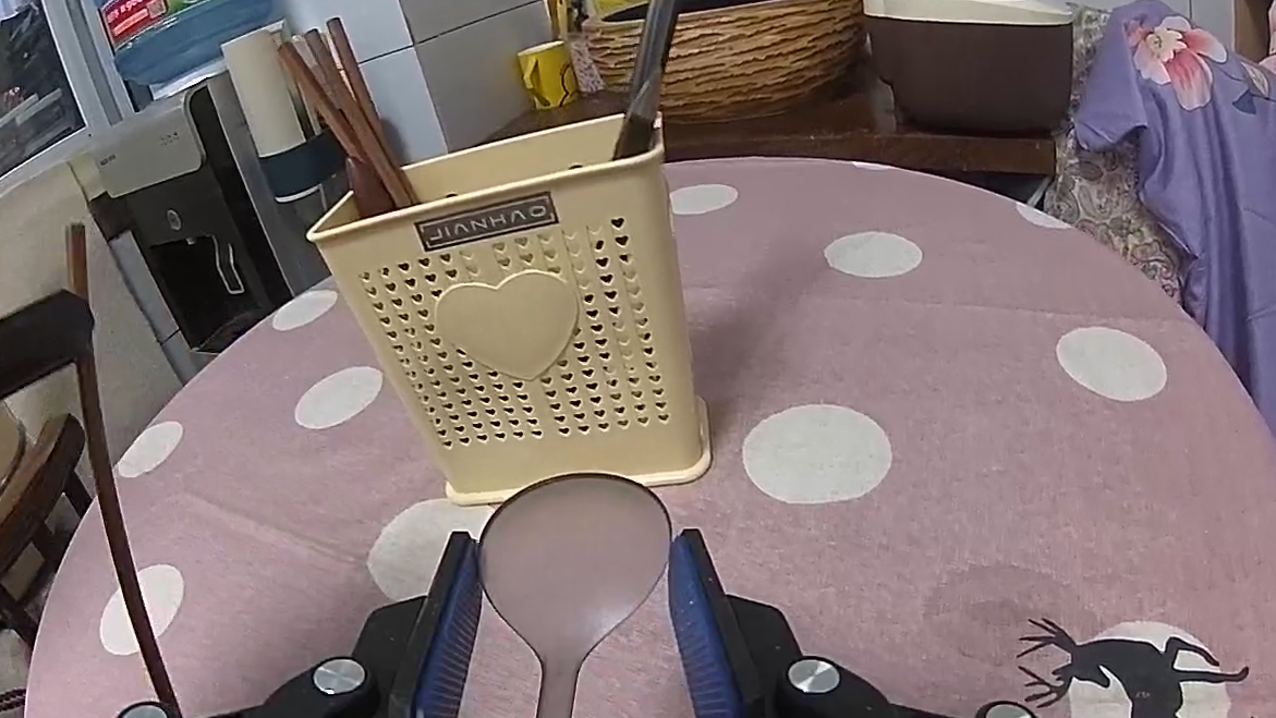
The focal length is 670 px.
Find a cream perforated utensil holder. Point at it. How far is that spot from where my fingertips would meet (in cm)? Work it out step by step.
Where the fingertips would meet: pixel (580, 566), depth ≈ 12.9 cm
Cream perforated utensil holder: pixel (529, 320), depth ≈ 26.3 cm
Forward = object depth − fingertip depth = 26.3 − 12.9 = 13.4 cm
Right of the fingertips ≈ -1.9 cm
Down from the fingertips ≈ -6.0 cm
Distance = √(forward² + right² + down²) = √(13.4² + (-1.9)² + (-6.0)²) = 14.8 cm
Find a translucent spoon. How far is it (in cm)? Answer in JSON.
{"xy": [567, 604], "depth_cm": 12.4}
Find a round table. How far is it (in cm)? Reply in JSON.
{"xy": [988, 462], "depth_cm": 26.3}
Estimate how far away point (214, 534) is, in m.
0.362
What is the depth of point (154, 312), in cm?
100.1
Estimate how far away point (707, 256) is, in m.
0.487
